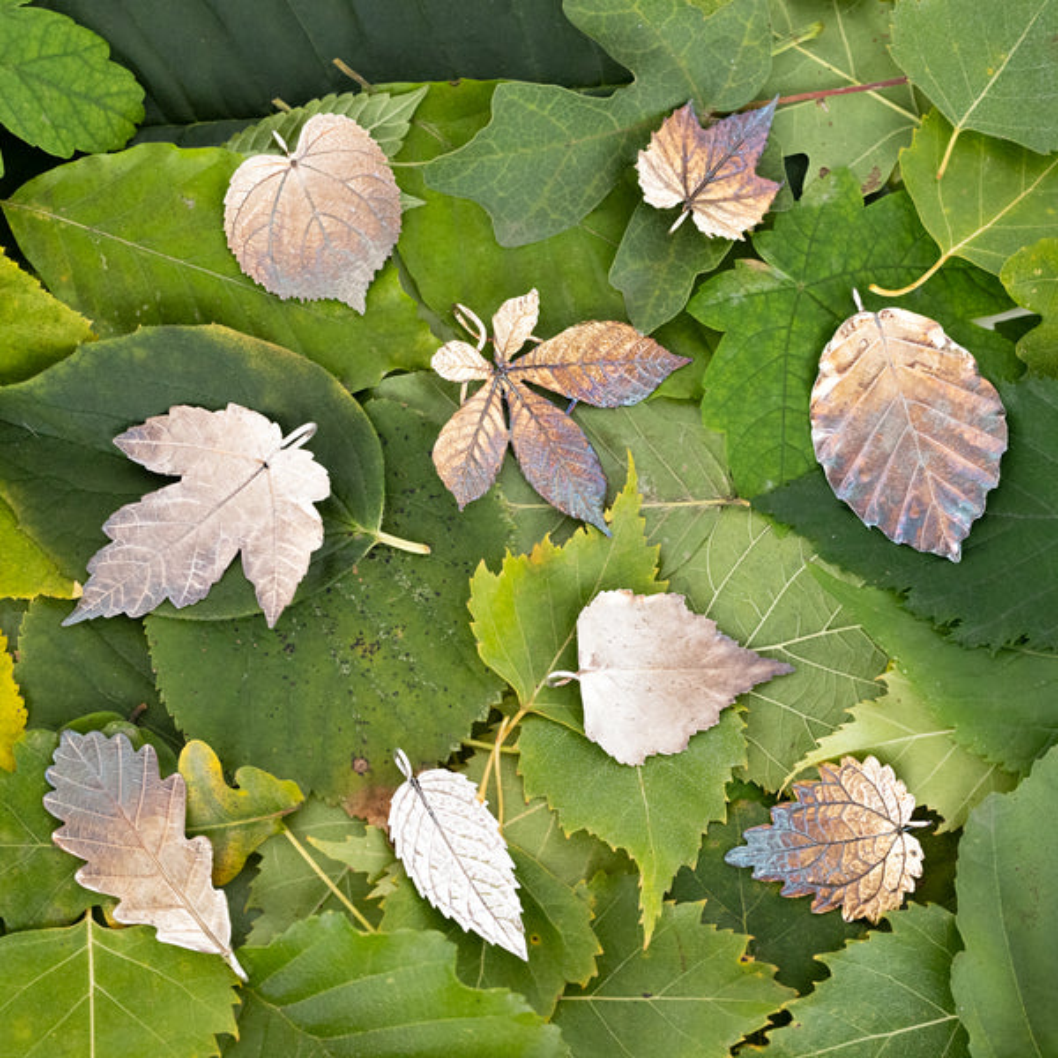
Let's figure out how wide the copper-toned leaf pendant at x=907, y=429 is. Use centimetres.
3.0 centimetres
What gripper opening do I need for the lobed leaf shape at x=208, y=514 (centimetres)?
3.7 centimetres
